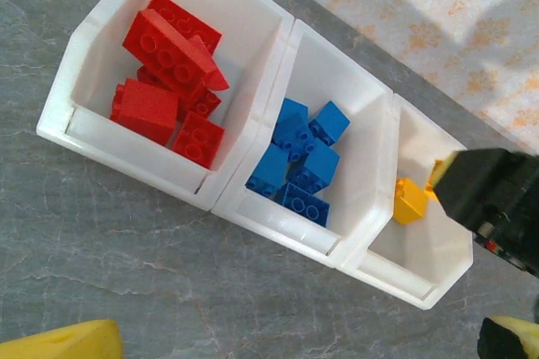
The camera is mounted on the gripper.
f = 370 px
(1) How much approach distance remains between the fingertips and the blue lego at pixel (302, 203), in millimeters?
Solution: approximately 223 mm
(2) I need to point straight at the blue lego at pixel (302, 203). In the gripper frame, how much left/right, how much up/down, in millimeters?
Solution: 4 mm to the right, 71 mm down
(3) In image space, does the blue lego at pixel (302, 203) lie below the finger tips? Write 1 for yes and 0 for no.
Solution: 0
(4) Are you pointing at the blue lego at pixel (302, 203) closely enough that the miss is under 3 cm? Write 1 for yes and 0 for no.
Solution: 0
